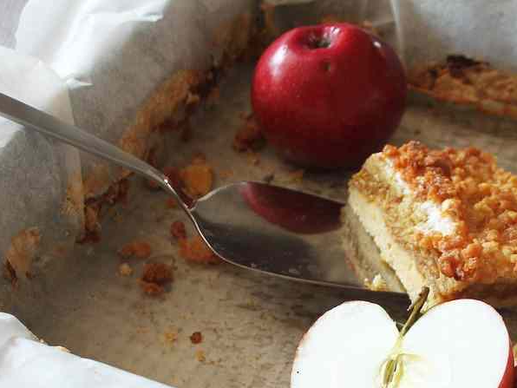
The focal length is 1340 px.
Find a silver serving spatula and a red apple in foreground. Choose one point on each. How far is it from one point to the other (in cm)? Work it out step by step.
Silver serving spatula: pixel (219, 211), depth ≈ 49.1 cm
Red apple in foreground: pixel (430, 364), depth ≈ 42.4 cm
Difference across the image ≈ 9.2 cm
Depth difference = 49.1 − 42.4 = 6.7 cm
Distance = √(difference across the image² + depth difference²) = √(9.2² + 6.7²) = 11.4 cm
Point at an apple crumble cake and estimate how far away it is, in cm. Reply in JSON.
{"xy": [455, 224], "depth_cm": 46.2}
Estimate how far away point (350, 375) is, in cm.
43.4
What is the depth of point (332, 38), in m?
0.511
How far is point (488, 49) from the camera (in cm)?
53.6
